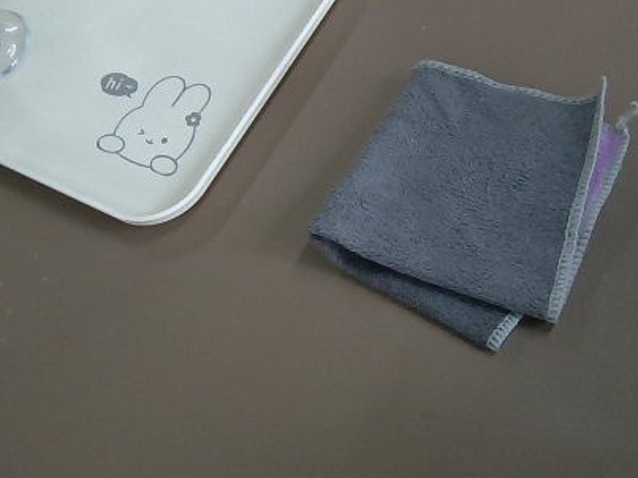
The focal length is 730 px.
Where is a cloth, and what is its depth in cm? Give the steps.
Pixel: (472, 195)
Edge pixels: (380, 123), (590, 238)
Size in pixels = sqrt((590 - 380)**2 + (238 - 123)**2) = 239 px
Real size ~ 12.3 cm
Depth = focal length * real size / size in pixels = 730 * 12.3 / 239 = 37.6 cm
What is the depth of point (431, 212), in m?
0.36
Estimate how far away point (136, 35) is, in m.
0.47
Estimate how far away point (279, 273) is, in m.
0.37
